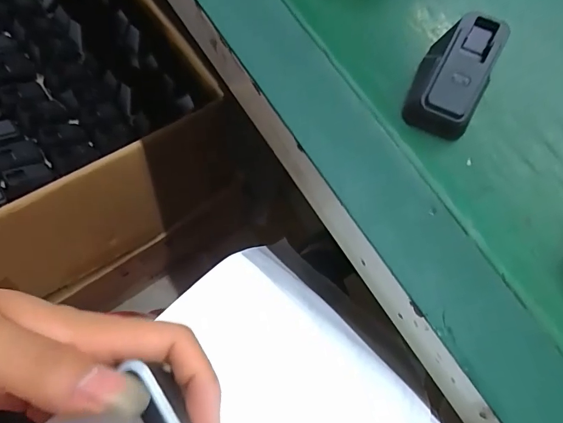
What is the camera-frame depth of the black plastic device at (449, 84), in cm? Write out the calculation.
Edges: (479, 15), (427, 133)
Actual span across the view ≈ 8.1 cm
Span in the image = sqrt((479 - 427)^2 + (133 - 15)^2) = 129 px
Focal length ≈ 410 px
Distance from the camera = focal length * actual span / span in the image = 410 * 8.1 / 129 = 25.7 cm
